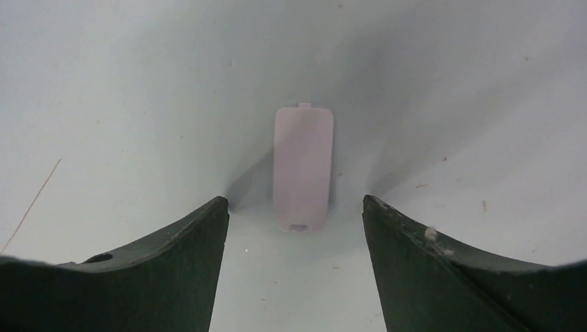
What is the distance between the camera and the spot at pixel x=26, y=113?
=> 14.0 cm.
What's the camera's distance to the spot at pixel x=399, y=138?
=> 14.7 cm.
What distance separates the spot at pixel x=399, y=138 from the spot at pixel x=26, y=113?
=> 18.0 cm.
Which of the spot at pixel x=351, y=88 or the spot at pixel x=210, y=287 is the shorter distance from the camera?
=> The spot at pixel x=210, y=287.
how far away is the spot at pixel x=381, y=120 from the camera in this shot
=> 14.4 cm.
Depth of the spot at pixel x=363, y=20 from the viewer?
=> 13.3 cm.
